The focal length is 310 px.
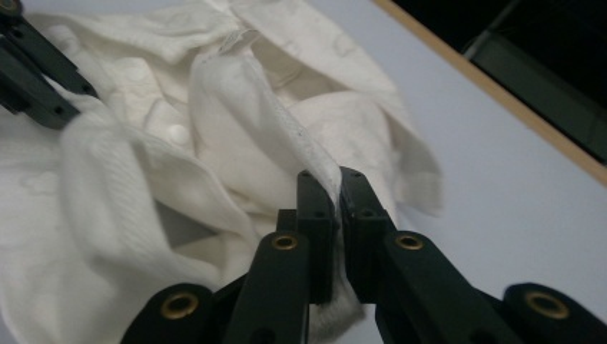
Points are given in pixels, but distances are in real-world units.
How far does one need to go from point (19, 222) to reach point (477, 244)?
0.232m

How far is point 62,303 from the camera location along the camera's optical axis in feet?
0.301

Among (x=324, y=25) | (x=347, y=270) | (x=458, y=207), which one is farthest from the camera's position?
(x=458, y=207)

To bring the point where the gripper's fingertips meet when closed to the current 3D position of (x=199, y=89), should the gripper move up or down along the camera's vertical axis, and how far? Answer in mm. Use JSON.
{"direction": "up", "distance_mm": 42}

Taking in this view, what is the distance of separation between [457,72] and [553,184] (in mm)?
149

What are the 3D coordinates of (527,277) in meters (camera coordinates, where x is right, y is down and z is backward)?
(0.147, 0.069, -0.202)

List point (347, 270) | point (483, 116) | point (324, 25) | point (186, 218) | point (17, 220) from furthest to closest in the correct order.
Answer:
1. point (483, 116)
2. point (324, 25)
3. point (186, 218)
4. point (17, 220)
5. point (347, 270)

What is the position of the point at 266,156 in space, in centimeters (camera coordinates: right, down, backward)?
(-1.4, -0.6, -11.9)

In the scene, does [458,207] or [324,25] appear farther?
[458,207]

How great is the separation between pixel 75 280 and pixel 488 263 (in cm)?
21.5

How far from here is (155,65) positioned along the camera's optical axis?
0.173 meters

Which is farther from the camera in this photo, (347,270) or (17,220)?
(17,220)

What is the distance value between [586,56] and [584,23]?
0.142m

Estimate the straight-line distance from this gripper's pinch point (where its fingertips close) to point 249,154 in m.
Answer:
0.034

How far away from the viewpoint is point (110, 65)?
164 mm

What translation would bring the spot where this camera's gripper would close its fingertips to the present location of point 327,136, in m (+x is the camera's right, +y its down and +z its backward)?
(0.002, -0.022, -0.022)

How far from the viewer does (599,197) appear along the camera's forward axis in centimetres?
29.4

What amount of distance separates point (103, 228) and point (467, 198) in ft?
0.724

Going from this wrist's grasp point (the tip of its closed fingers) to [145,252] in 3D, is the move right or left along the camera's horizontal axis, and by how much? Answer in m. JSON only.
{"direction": "left", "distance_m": 0.055}

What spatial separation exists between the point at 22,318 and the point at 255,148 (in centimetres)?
8.6

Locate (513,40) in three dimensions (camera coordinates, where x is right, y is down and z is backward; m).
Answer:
(0.944, -0.588, -1.385)

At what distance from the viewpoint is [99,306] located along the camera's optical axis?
0.090 m

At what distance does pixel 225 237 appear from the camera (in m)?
0.131

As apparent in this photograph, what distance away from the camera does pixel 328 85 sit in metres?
0.173

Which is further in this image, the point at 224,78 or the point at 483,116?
the point at 483,116

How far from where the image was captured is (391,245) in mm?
68

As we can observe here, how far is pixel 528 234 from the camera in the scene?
22.7 cm
